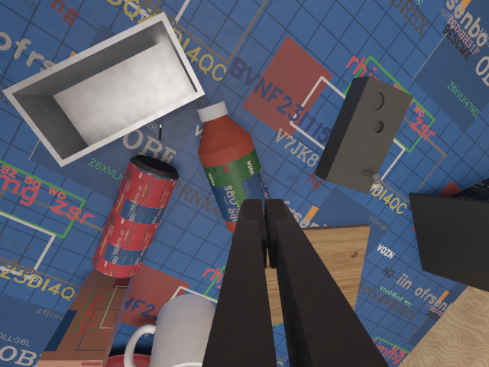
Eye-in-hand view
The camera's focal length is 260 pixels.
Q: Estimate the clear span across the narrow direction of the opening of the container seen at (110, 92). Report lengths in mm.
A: 60
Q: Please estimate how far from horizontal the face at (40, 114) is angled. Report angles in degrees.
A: 90
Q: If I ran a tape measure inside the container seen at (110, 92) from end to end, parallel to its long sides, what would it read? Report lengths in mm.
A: 131
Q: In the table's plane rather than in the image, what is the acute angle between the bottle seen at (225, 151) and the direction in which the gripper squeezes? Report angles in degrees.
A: 72
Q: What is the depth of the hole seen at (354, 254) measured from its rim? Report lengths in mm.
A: 7
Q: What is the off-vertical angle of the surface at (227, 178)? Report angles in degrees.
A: 69
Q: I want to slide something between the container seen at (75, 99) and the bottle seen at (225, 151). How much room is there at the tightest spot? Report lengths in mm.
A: 10
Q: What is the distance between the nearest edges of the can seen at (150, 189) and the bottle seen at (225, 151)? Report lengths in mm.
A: 29
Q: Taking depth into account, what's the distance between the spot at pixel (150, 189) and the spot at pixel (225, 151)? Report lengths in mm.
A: 86
